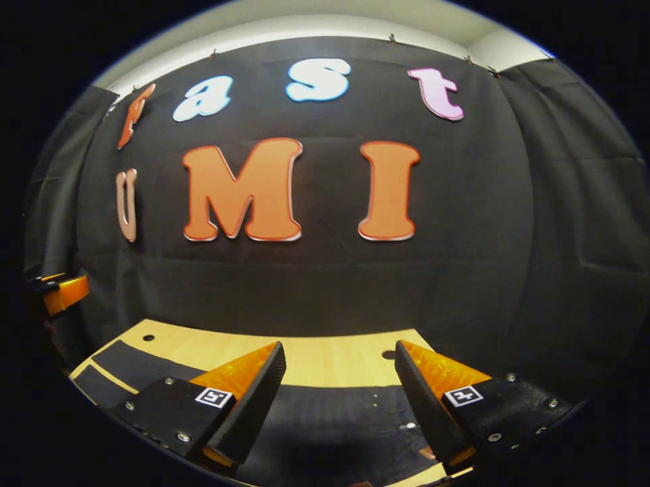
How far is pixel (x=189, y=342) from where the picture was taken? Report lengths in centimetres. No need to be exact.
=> 58 cm
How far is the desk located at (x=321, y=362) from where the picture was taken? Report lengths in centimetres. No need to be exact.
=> 54 cm
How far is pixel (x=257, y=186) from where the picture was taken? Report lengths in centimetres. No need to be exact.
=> 53 cm
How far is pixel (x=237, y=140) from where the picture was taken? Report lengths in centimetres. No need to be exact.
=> 51 cm
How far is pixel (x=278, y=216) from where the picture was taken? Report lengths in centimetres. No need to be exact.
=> 55 cm
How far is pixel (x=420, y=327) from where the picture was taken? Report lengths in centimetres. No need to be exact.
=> 67 cm
